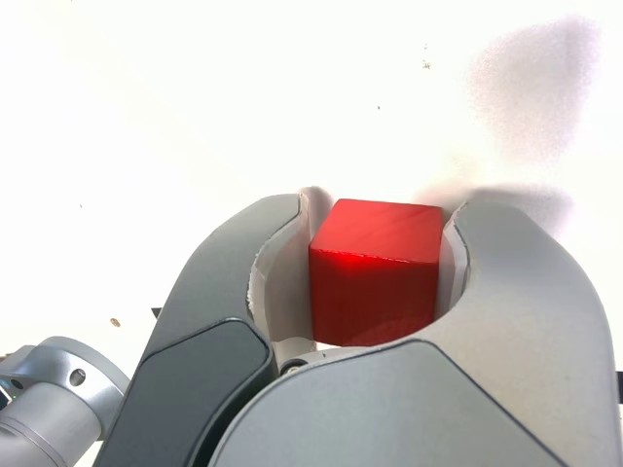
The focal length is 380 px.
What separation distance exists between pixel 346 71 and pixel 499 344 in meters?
0.10

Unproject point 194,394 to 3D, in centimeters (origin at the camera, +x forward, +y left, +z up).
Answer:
(6.3, 1.9, -2.7)

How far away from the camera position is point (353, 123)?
0.450 feet

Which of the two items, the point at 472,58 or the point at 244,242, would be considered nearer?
the point at 244,242

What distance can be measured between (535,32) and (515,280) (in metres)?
0.08

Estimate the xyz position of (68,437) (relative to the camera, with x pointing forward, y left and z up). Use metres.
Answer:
(0.264, 0.169, -0.143)

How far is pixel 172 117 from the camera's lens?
0.16 m

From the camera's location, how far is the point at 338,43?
12.6 centimetres

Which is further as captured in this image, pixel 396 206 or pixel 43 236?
pixel 43 236

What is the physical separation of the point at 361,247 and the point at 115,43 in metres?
0.13

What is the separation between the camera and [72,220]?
8.60 inches

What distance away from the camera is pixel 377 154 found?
0.459ft

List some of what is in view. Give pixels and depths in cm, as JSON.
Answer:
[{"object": "red cube", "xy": [375, 283], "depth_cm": 11.4}]

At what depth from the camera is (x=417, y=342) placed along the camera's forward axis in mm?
62

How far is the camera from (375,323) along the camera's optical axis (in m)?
0.12

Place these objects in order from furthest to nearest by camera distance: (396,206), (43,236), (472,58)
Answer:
1. (43,236)
2. (396,206)
3. (472,58)

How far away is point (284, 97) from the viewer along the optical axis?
14.2cm
